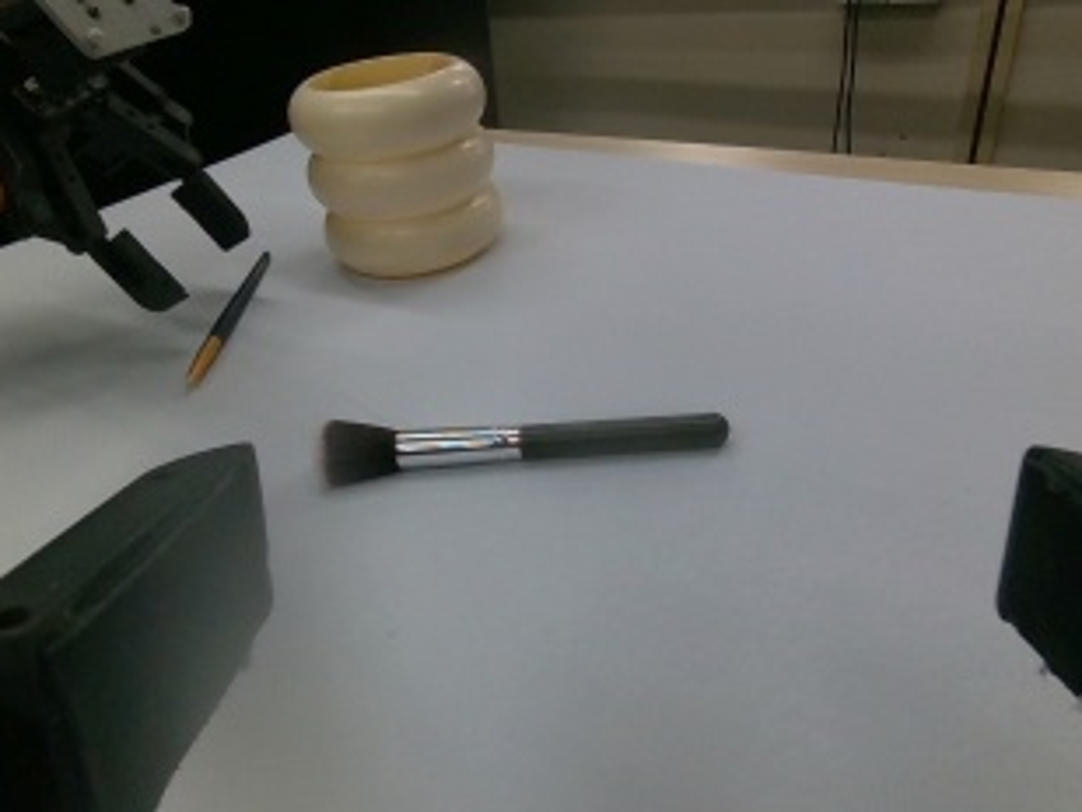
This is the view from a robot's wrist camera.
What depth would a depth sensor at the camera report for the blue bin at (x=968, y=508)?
I can't find the blue bin in this picture.
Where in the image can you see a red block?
The camera can't see the red block from here.
